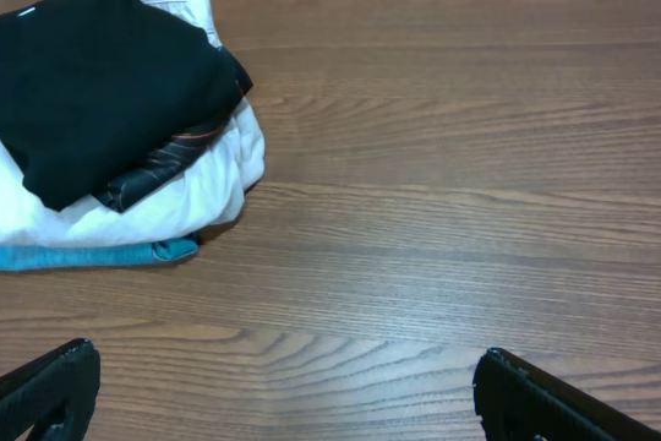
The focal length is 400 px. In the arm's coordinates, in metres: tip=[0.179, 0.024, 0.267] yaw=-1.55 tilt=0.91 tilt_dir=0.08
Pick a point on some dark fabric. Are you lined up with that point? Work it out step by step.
Dark fabric: pixel (88, 77)
Going straight down, the gripper lands at: (311, 400)
Offset right in the picture ~ -0.191 m
Offset up in the picture ~ 0.254 m
Picture right, in the arm's axes = (cos(yaw), sin(yaw)) = (cos(-1.55), sin(-1.55)) = (0.021, -1.000)
Picture up, in the arm's axes = (-sin(yaw), cos(yaw)) = (1.000, 0.021)
Move = offset right * picture right + offset up * picture up = -0.191 * (0.021, -1.000) + 0.254 * (1.000, 0.021) = (0.250, 0.196) m
Goal = tip + move = (0.179, 0.024) + (0.250, 0.196) = (0.429, 0.220) m
Distance to move = sqrt(0.250**2 + 0.196**2) = 0.318 m
Lined up (within 0.02 m)? 0.318 >= 0.02, so no
